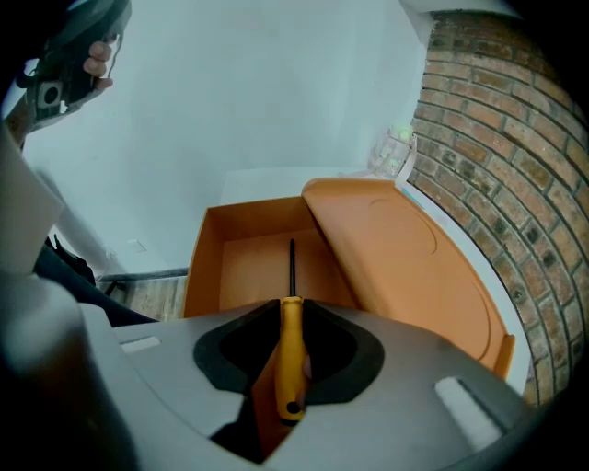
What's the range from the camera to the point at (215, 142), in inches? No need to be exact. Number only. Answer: 15
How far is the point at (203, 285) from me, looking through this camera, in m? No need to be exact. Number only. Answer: 0.10
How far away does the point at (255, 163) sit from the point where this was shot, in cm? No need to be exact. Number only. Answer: 45
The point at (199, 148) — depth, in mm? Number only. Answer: 376
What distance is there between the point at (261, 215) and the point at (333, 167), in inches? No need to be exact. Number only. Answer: 14
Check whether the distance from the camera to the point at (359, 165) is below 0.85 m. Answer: yep
